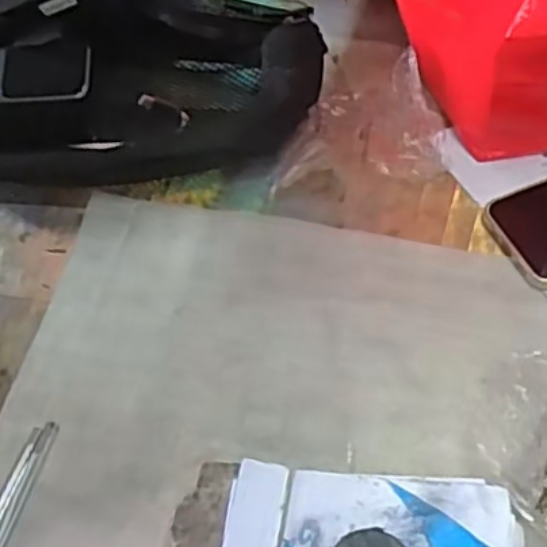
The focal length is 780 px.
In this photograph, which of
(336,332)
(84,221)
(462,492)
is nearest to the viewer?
(462,492)

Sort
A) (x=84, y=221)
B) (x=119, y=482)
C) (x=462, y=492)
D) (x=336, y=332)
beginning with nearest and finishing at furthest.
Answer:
(x=462, y=492) → (x=119, y=482) → (x=336, y=332) → (x=84, y=221)

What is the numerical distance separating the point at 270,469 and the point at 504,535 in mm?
114

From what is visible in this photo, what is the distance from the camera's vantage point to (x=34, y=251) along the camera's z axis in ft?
1.690

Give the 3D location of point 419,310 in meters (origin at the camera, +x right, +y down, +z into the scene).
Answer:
(0.089, 0.023, 0.474)

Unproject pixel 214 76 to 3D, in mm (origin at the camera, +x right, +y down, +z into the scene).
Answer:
(-43, -147, 586)

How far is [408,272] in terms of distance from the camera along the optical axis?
49.0 centimetres

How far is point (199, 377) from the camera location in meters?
0.456

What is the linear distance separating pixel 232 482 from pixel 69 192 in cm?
26.5

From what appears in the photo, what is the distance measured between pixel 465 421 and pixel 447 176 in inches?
7.04

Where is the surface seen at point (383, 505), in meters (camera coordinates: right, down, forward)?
(0.053, 0.110, 0.370)

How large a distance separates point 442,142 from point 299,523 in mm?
286

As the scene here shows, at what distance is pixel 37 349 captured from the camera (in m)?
0.470

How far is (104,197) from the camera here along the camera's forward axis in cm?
53.1

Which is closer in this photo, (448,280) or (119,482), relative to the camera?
(119,482)

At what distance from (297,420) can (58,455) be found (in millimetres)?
130

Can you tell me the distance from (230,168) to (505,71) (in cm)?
19.3

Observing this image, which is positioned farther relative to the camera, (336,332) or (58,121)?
(58,121)

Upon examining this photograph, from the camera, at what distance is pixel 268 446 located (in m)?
0.432

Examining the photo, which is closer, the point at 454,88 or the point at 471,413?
the point at 471,413

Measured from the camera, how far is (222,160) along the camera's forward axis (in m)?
0.548

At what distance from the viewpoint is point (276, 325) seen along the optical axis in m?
0.471

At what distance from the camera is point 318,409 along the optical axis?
17.35 inches
